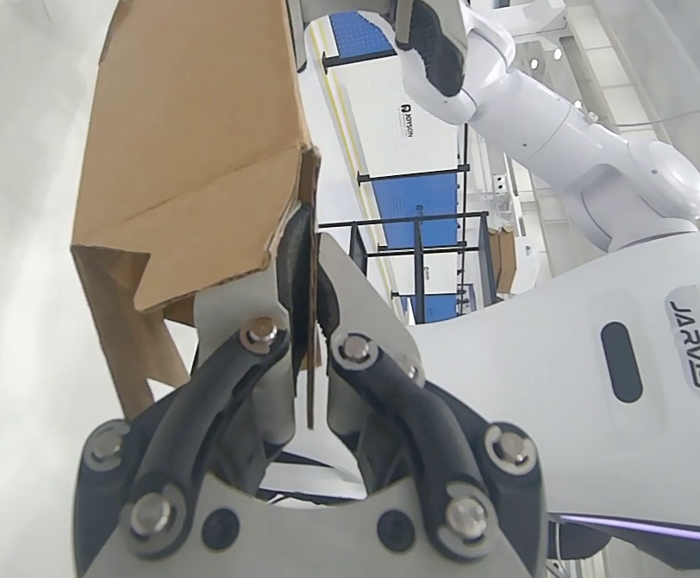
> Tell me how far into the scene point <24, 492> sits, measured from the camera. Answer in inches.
9.3 inches
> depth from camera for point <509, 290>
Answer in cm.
202.8 centimeters
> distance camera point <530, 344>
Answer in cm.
43.7 centimeters
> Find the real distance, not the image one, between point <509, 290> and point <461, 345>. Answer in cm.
165.7 centimeters
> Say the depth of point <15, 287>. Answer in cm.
22.7 centimeters
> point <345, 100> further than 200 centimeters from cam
yes
